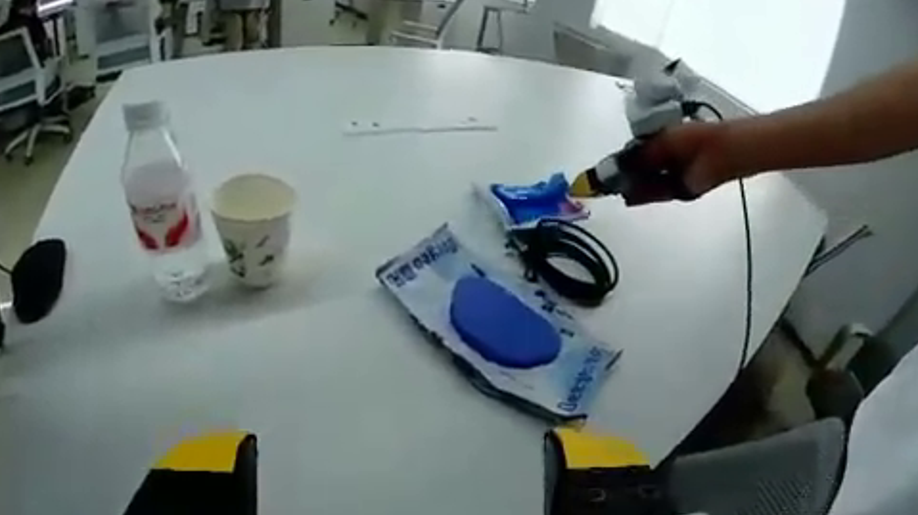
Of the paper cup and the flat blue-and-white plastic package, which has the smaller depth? paper cup
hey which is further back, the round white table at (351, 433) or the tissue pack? tissue pack
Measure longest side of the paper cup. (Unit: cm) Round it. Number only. 9
